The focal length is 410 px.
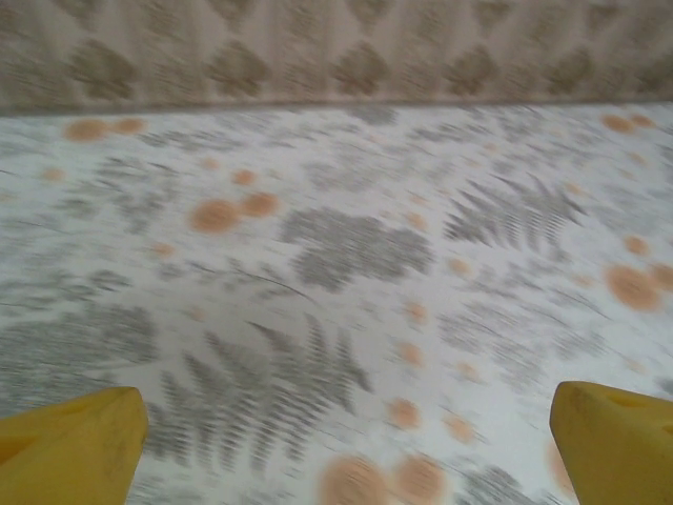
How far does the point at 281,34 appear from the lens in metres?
0.433

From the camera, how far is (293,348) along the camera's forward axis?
0.947 feet

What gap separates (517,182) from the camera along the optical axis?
1.384ft

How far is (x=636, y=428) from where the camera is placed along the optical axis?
6.9cm

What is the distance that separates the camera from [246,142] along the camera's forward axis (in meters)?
0.421

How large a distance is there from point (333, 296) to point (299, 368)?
2.52 inches

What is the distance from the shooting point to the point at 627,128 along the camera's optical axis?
0.505m

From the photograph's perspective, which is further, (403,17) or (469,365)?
(403,17)

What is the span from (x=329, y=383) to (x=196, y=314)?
0.109 m

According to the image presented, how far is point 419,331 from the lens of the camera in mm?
306

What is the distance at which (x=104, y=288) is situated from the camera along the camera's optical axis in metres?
0.303

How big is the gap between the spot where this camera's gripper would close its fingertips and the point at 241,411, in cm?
19.0

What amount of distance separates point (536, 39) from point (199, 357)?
508 millimetres

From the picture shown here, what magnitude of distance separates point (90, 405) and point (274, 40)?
1.454 feet

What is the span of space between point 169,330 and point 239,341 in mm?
50

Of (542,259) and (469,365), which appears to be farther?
(542,259)

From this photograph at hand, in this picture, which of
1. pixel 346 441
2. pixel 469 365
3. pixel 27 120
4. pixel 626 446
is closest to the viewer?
pixel 626 446

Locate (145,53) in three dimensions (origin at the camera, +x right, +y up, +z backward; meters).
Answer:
(-0.203, 0.209, -0.424)

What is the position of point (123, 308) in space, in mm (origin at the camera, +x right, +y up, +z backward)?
(-157, -40, -295)

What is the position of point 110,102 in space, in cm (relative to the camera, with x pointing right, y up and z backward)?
(-25.9, 17.0, -45.8)

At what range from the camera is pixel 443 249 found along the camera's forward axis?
0.357 meters

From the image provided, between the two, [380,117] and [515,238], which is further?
[380,117]

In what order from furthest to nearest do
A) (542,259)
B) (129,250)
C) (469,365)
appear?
(542,259) > (129,250) > (469,365)

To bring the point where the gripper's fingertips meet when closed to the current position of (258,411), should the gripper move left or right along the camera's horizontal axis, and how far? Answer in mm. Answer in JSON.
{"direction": "left", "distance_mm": 54}

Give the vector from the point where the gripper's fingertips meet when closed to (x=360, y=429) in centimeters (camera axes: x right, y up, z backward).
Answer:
(1.1, -7.8, -16.5)

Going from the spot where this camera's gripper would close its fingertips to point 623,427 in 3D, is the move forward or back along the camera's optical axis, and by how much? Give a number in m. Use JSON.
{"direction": "back", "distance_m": 0.023}

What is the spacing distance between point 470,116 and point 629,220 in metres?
0.205
